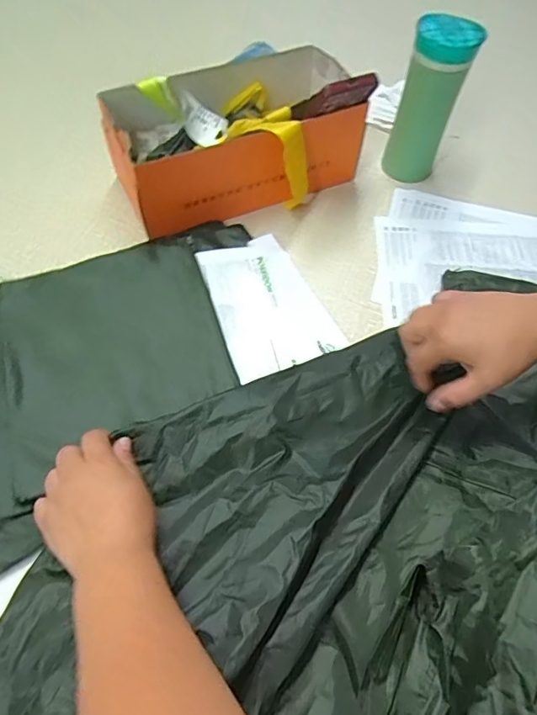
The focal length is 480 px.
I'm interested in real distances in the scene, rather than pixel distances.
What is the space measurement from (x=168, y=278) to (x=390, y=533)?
0.354m

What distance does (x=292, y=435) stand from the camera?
435 millimetres

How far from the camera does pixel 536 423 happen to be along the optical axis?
1.572 ft

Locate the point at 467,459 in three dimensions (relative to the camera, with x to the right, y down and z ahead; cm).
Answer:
(19.2, 9.9, 46.1)

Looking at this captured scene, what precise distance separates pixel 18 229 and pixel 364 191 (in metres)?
0.462

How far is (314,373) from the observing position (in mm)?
465

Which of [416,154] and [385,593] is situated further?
[416,154]

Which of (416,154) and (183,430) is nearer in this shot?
(183,430)

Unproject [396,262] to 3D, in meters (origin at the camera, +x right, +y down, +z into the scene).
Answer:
(0.162, -0.120, 0.606)

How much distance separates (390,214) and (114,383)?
1.384 feet

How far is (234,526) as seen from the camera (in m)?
0.388

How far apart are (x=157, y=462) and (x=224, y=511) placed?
7.4cm

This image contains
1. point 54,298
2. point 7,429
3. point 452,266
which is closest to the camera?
point 7,429

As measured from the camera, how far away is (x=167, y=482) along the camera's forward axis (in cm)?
41.0

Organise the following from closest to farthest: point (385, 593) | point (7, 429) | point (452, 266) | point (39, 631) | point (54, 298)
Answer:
point (39, 631) → point (385, 593) → point (7, 429) → point (54, 298) → point (452, 266)

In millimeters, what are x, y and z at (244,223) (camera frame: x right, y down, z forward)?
(-31, -173, 617)

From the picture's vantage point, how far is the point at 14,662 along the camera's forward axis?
335mm

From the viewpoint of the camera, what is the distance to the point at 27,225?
2.047 feet

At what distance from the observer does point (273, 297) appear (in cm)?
54.4

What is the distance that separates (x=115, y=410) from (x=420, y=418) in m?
0.298

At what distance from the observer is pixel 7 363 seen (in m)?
0.484

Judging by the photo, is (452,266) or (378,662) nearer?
(378,662)

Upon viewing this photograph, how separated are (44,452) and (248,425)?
7.46 inches
